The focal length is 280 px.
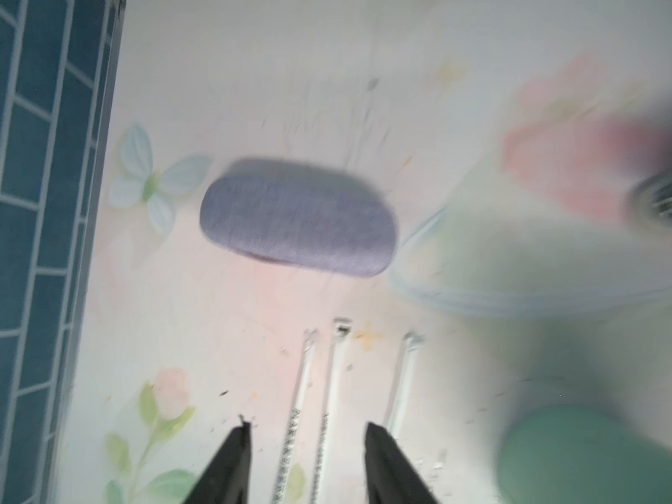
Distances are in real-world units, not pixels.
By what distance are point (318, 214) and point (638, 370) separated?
0.254 meters

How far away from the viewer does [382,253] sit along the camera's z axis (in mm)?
218

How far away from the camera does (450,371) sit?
231mm

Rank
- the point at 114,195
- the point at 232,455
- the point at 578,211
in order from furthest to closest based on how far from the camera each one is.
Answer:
the point at 114,195 → the point at 578,211 → the point at 232,455

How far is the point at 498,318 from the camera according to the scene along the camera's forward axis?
23.3 cm

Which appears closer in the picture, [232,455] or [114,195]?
[232,455]

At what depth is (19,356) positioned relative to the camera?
0.257 metres

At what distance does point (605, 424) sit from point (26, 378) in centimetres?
53.2

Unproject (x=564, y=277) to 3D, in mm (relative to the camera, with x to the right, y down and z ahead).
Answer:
(172, 19, 234)

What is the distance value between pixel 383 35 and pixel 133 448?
42.6 cm

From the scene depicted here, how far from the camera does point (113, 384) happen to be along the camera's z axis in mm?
249

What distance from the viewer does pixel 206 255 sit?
0.257 metres

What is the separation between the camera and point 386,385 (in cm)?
23.2

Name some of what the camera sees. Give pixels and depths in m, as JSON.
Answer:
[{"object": "grey pouch", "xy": [295, 217], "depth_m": 0.216}]

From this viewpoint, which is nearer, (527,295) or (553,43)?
(527,295)

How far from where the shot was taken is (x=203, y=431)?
237mm

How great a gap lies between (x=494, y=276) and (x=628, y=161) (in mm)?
124

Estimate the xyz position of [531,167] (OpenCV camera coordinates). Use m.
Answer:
(0.152, -0.061, 0.246)
